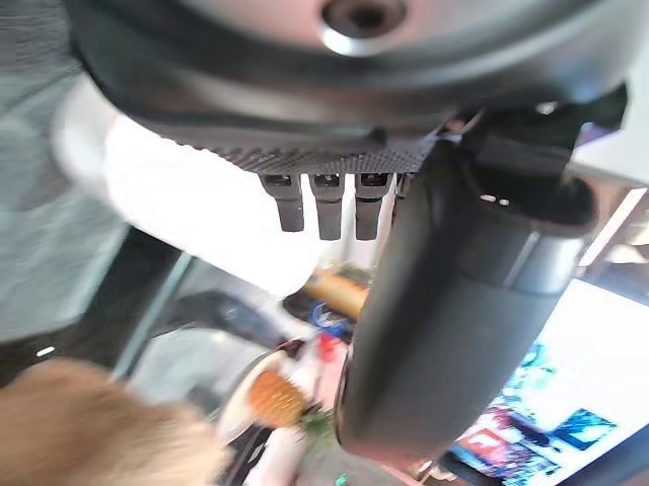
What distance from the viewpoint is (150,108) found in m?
0.06

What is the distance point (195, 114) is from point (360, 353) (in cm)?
7.0

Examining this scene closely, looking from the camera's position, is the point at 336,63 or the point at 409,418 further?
the point at 409,418

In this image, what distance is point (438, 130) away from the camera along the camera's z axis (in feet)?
0.19

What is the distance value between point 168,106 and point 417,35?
0.140 ft

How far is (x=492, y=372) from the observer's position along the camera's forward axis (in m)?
0.07

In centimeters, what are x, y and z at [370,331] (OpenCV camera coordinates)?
(0.8, 2.0, 8.2)

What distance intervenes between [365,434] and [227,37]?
0.335 ft

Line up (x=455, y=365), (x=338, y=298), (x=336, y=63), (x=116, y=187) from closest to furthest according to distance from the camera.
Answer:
(x=336, y=63) < (x=455, y=365) < (x=116, y=187) < (x=338, y=298)

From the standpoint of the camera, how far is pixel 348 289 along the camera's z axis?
626 millimetres

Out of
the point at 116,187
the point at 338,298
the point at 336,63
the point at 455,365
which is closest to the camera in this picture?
the point at 336,63

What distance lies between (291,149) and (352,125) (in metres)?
0.02

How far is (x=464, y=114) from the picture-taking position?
0.06m

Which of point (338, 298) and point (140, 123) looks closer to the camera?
point (140, 123)

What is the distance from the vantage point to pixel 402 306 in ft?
0.23

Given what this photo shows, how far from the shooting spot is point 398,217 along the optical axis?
7.2cm

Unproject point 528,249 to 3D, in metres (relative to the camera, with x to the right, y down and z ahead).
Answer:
(0.032, -0.001, 0.053)

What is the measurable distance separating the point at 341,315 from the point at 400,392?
21.57 inches

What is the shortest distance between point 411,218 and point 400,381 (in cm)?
4.0

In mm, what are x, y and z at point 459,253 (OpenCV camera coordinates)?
(22, 0, 58)

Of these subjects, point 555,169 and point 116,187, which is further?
point 116,187

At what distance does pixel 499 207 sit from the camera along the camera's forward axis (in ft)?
0.17

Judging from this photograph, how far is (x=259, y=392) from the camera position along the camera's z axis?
59.4 centimetres
